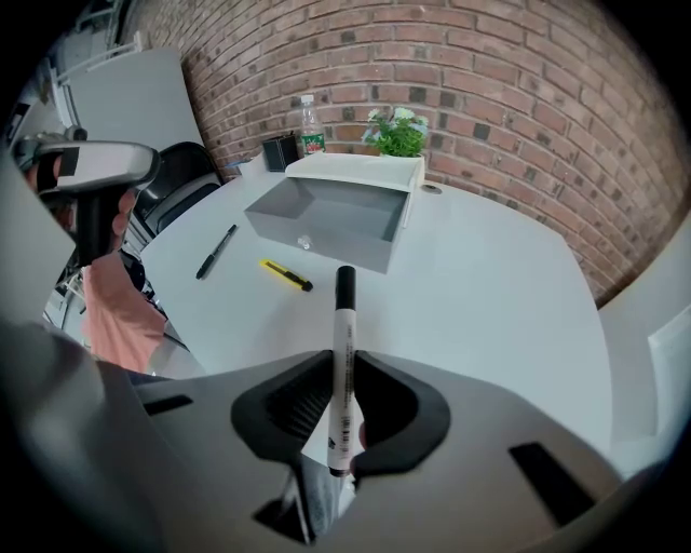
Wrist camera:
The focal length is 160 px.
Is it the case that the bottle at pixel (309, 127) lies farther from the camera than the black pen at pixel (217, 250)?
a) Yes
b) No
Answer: a) Yes
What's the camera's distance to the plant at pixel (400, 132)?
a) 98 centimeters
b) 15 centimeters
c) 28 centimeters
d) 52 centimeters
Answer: c) 28 centimeters
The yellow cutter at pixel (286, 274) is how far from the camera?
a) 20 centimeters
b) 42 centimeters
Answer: a) 20 centimeters
